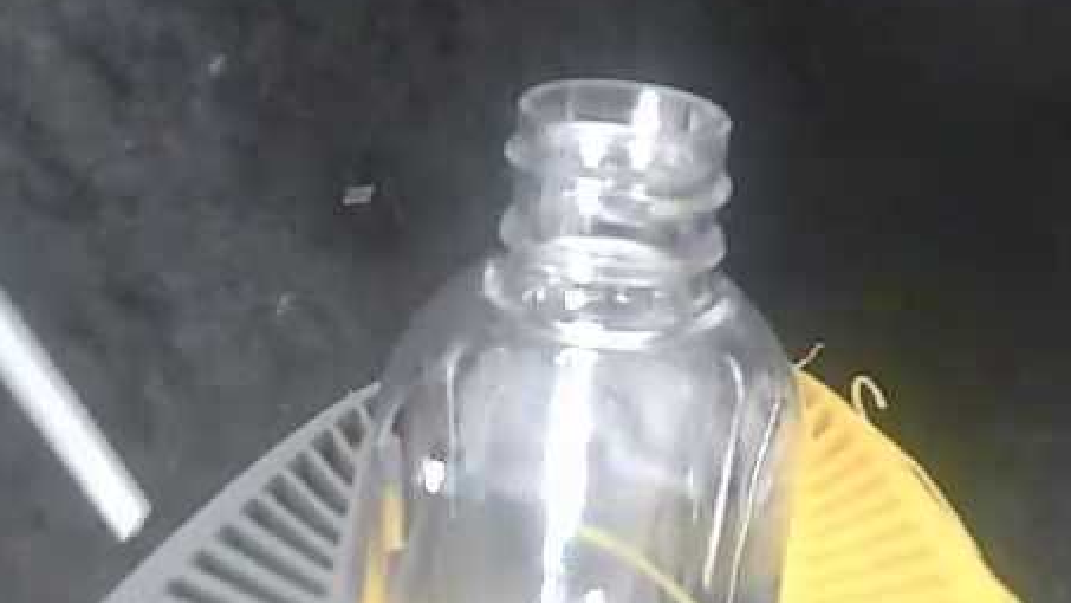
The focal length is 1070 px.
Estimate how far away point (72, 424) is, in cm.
15.9
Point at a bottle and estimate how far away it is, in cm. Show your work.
Position in the image: (589, 396)
Edge pixels: (379, 457), (785, 464)
Apparent size = sqrt((785 - 379)**2 + (464 - 457)**2) = 406 px
Physical size ~ 4.2 cm
Depth = focal length * physical size / apparent size = 1070 * 4.2 / 406 = 11.1 cm
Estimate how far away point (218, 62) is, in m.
0.137
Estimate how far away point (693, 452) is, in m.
0.104
